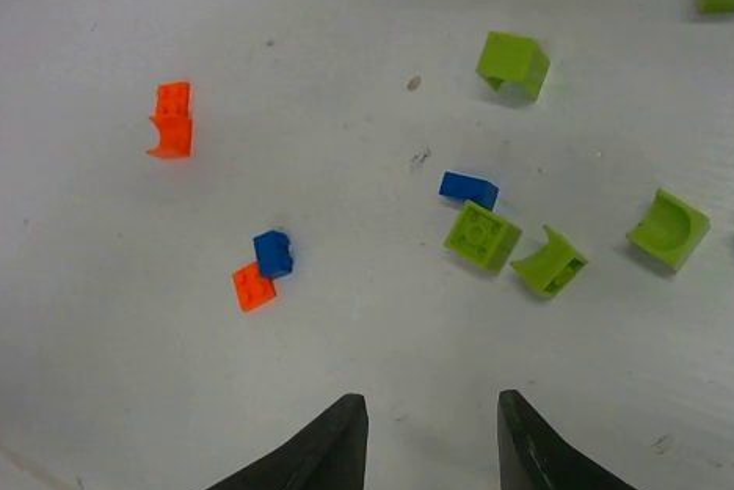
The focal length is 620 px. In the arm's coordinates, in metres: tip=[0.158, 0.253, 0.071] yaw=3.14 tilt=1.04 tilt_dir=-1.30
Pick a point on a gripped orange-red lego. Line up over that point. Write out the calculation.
Gripped orange-red lego: pixel (253, 288)
Spot straight below the gripper: (508, 401)
Offset right in the image ≈ -0.100 m
Offset up in the image ≈ 0.044 m
Image right, in the arm's axes = (cos(yaw), sin(yaw)) = (cos(3.14), sin(3.14)) = (-1.000, 0.002)
Image up, in the arm's axes = (-sin(yaw), cos(yaw)) = (-0.002, -1.000)
Move = offset right × image right + offset up × image up = -0.100 × (-1.000, 0.002) + 0.044 × (-0.002, -1.000) = (0.100, -0.044) m
Goal = tip + move = (0.158, 0.253) + (0.100, -0.044) = (0.258, 0.209) m
Distance to move = √(0.100² + (-0.044)²) = 0.109 m
Lined up already (within 0.02 m)? 0.109 ≥ 0.02, so no
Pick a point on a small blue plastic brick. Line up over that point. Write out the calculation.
Small blue plastic brick: pixel (461, 187)
Spot straight below the gripper: (508, 401)
Offset right in the image ≈ -0.009 m
Offset up in the image ≈ 0.067 m
Image right, in the arm's axes = (cos(yaw), sin(yaw)) = (cos(3.14), sin(3.14)) = (-1.000, 0.002)
Image up, in the arm's axes = (-sin(yaw), cos(yaw)) = (-0.002, -1.000)
Move = offset right × image right + offset up × image up = -0.009 × (-1.000, 0.002) + 0.067 × (-0.002, -1.000) = (0.009, -0.067) m
Goal = tip + move = (0.158, 0.253) + (0.009, -0.067) = (0.167, 0.186) m
Distance to move = √(0.009² + (-0.067)²) = 0.068 m
Lined up already (within 0.02 m)? 0.068 ≥ 0.02, so no
